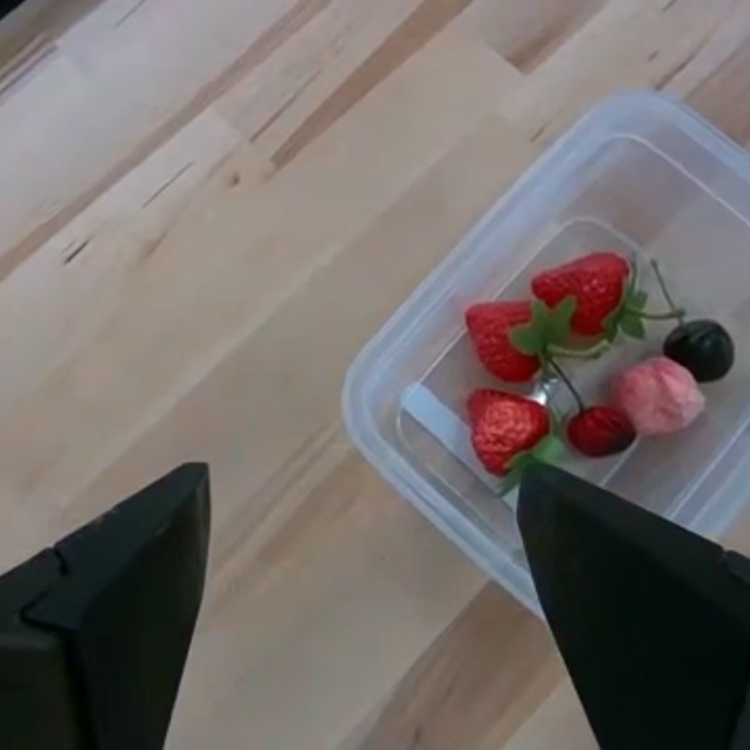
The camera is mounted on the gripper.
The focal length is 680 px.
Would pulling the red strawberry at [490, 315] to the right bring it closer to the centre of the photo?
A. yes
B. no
B

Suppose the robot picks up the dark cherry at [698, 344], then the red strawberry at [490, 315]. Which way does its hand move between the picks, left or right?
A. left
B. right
A

